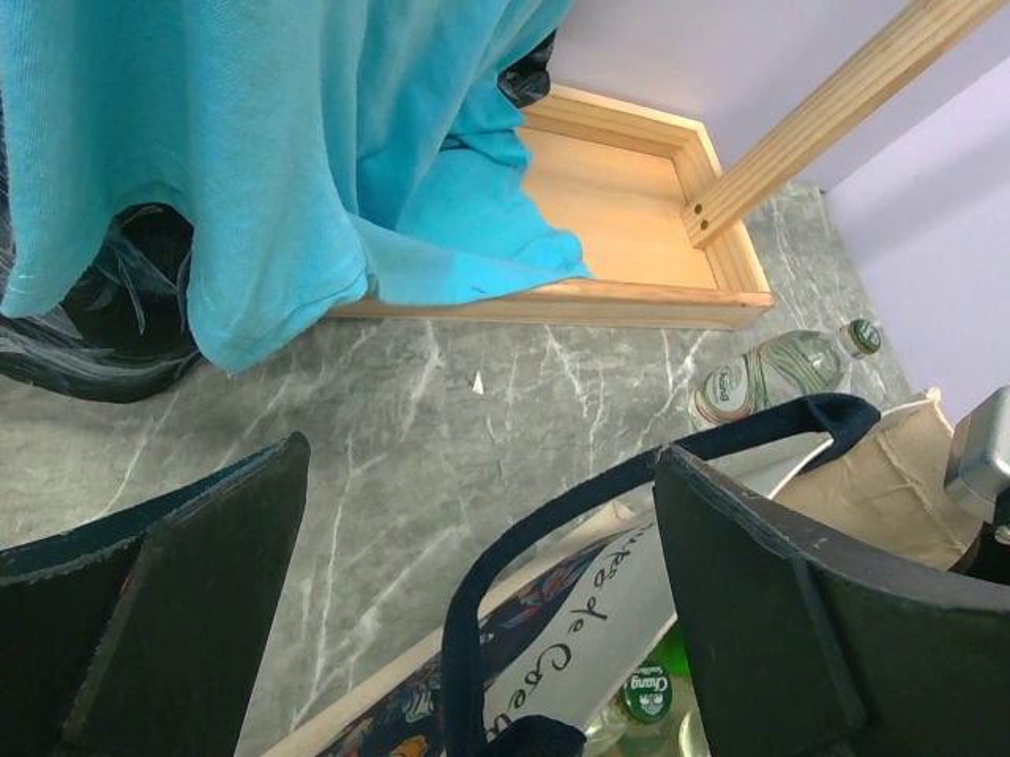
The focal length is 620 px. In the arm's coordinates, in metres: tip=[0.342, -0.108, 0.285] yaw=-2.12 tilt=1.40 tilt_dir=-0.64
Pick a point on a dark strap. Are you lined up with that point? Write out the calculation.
Dark strap: at (846, 417)
Going straight down, the gripper lands at: (291, 607)
Gap right in the image ≈ 0.158 m
Gap up in the image ≈ 0.048 m
Image right, in the arm's axes = (cos(yaw), sin(yaw)) = (cos(-2.12), sin(-2.12)) = (-0.522, -0.853)
Image up, in the arm's axes = (-sin(yaw), cos(yaw)) = (0.853, -0.522)
Move = gap right * image right + gap up * image up = 0.158 * (-0.522, -0.853) + 0.048 * (0.853, -0.522) = (-0.042, -0.160) m
Target = tip + move = (0.342, -0.108) + (-0.042, -0.160) = (0.300, -0.268) m
Length of the move = sqrt((-0.042)^2 + (-0.160)^2) = 0.165 m
Lined up (within 0.02 m)? 0.165 >= 0.02, so no
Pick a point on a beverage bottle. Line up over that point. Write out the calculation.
Beverage bottle: at (797, 363)
Going straight down, the gripper lands at: (291, 607)
Gap right in the image ≈ 0.331 m
Gap up in the image ≈ 0.190 m
Image right, in the arm's axes = (cos(yaw), sin(yaw)) = (cos(-2.12), sin(-2.12)) = (-0.522, -0.853)
Image up, in the arm's axes = (-sin(yaw), cos(yaw)) = (0.853, -0.522)
Move = gap right * image right + gap up * image up = 0.331 * (-0.522, -0.853) + 0.190 * (0.853, -0.522) = (-0.011, -0.382) m
Target = tip + move = (0.342, -0.108) + (-0.011, -0.382) = (0.331, -0.490) m
Length of the move = sqrt((-0.011)^2 + (-0.382)^2) = 0.382 m
Already lined up (within 0.02 m)? 0.382 >= 0.02, so no
